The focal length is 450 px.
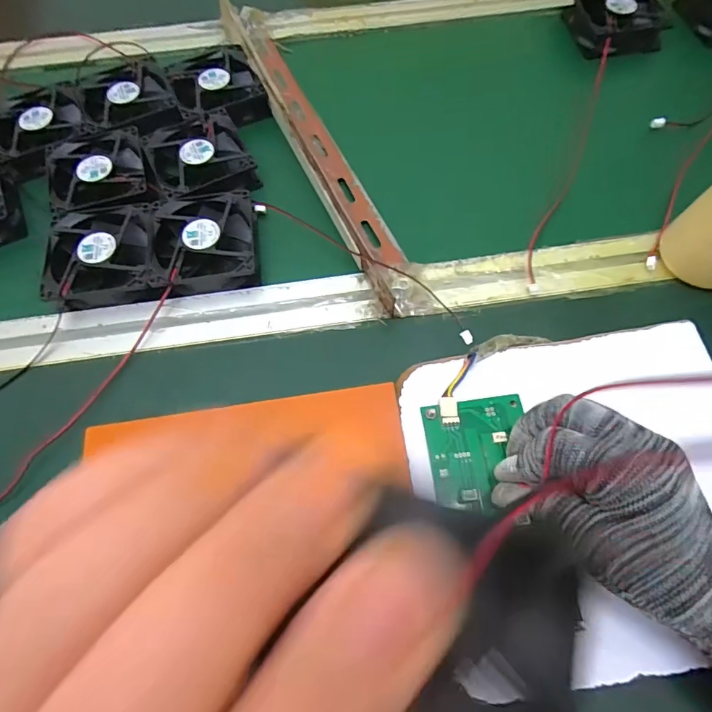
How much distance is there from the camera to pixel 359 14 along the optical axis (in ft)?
1.598

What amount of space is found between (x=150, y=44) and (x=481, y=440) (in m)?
0.505

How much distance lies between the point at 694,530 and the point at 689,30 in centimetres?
53.6

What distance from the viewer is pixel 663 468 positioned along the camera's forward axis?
0.201m

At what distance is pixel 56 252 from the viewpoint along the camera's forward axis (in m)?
0.354

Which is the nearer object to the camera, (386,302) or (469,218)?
(386,302)

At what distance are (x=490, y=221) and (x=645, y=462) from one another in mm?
419

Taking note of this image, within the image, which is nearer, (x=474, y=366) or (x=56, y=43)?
(x=474, y=366)

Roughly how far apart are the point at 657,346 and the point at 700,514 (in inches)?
5.26

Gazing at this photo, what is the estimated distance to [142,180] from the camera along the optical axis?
1.226ft

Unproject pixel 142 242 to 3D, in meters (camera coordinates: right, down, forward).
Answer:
(-0.166, -0.089, 0.350)

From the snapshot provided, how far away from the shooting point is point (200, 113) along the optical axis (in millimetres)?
400

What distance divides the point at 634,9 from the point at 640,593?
20.85 inches

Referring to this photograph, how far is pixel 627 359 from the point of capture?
11.80 inches

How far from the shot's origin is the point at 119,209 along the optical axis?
363 millimetres

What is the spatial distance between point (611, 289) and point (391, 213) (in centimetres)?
30.4

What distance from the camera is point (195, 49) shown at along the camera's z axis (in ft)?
1.533

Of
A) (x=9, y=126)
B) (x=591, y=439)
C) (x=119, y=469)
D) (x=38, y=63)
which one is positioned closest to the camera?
(x=119, y=469)

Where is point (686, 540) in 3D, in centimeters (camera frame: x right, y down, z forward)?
(14.5, 8.1, 19.8)

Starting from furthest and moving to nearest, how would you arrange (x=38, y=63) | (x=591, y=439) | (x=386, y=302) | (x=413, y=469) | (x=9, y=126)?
(x=38, y=63)
(x=9, y=126)
(x=386, y=302)
(x=413, y=469)
(x=591, y=439)

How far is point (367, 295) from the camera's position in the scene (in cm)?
35.0

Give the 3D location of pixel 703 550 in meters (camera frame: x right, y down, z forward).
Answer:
(0.154, 0.086, 0.199)

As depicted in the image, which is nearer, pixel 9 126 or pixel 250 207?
pixel 250 207
